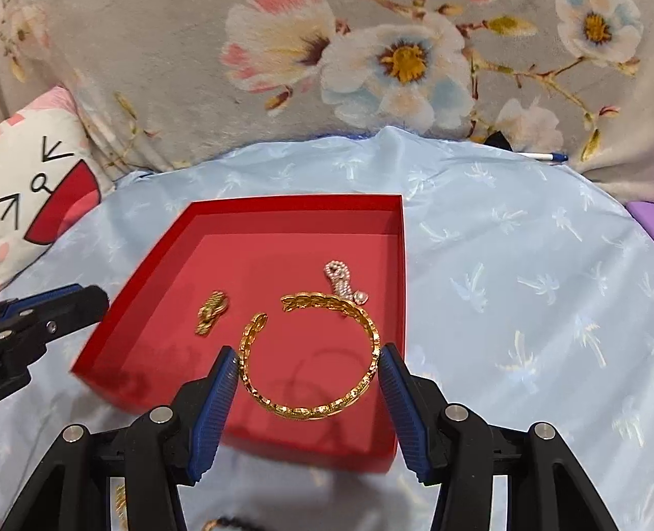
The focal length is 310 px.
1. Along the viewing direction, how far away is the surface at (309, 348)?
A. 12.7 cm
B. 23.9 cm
B
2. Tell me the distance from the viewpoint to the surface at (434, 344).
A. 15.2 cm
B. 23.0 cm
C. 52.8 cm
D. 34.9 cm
B
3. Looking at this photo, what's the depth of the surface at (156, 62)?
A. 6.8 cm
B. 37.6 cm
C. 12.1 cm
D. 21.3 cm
B
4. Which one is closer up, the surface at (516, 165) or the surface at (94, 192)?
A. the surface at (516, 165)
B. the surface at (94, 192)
A
